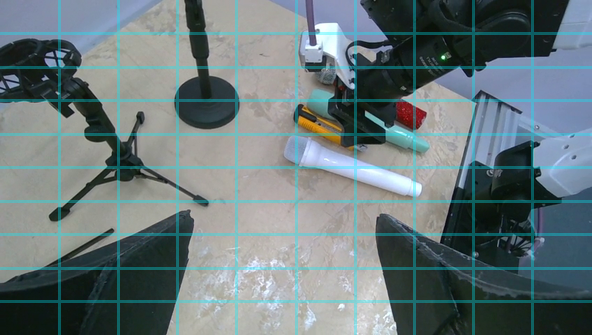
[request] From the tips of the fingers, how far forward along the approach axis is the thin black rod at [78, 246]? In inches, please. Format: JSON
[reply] {"answer_in": 4.1}
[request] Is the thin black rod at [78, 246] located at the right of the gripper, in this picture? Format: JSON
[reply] {"answer": false}
